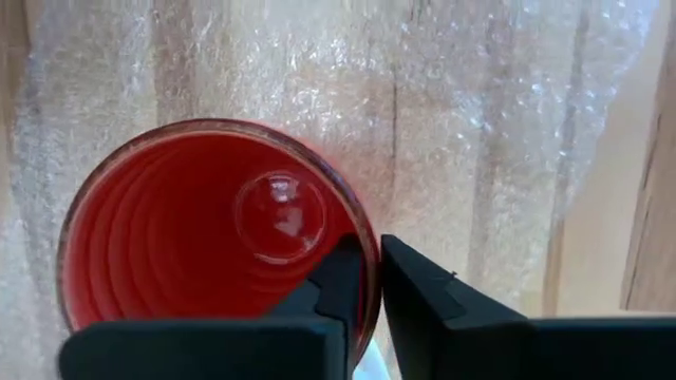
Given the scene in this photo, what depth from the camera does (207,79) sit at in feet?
0.60

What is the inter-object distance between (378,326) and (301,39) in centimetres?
16.8

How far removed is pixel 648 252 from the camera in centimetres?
18.8

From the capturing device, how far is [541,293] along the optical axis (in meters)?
0.20

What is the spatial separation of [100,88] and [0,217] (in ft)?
0.34

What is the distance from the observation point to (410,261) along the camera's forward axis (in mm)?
84

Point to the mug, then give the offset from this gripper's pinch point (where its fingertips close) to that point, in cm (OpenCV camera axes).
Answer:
[212,232], offset (-6.7, -0.1, 4.2)

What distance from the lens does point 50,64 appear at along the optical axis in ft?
0.61

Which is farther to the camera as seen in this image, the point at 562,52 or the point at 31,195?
the point at 31,195

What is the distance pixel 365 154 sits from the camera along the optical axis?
0.610 ft

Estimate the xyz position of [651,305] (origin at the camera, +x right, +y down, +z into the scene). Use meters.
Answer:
(0.177, 0.064, 0.193)

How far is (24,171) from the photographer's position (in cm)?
19.6

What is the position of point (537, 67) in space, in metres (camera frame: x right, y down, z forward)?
(0.101, -0.065, 0.174)

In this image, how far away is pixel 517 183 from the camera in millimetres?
185

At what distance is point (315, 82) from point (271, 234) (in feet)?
0.27
